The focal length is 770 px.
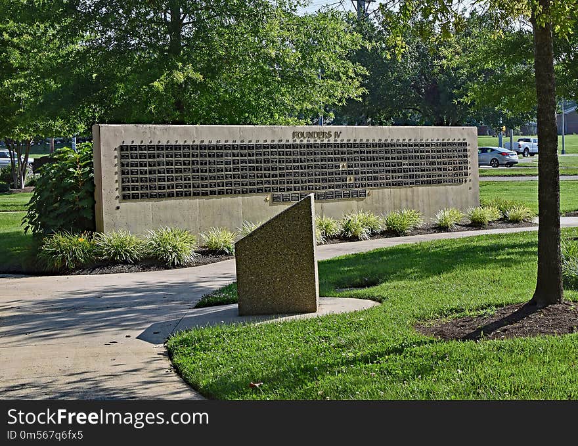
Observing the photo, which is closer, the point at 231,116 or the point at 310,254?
the point at 310,254

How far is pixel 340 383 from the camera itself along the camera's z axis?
5254mm

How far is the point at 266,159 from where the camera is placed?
15.6 m

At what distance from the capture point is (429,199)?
18016mm

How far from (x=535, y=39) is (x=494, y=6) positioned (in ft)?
3.30

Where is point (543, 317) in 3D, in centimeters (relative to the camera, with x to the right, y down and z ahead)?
(223, 83, 675)

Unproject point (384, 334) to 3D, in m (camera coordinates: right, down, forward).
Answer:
(0.81, 0.95, 6.58)

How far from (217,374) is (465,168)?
13.8 m

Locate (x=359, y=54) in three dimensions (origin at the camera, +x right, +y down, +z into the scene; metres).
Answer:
(3.84, -9.18, 41.97)

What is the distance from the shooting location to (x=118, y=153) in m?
13.9

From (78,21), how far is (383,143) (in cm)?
739

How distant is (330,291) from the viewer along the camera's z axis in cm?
950

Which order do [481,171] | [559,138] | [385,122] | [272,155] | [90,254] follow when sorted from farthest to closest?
1. [559,138]
2. [385,122]
3. [481,171]
4. [272,155]
5. [90,254]

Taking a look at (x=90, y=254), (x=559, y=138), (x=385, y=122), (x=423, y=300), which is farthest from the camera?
(x=559, y=138)

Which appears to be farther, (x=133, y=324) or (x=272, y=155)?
(x=272, y=155)

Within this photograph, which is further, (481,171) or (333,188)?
(481,171)

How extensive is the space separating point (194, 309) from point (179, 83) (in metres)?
8.39

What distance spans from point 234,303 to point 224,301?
0.40ft

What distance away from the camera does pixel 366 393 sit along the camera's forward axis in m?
4.99

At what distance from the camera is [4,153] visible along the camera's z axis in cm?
4875

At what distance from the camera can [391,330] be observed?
671cm

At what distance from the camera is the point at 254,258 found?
8.23m

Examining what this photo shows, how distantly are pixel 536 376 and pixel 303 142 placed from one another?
1141cm
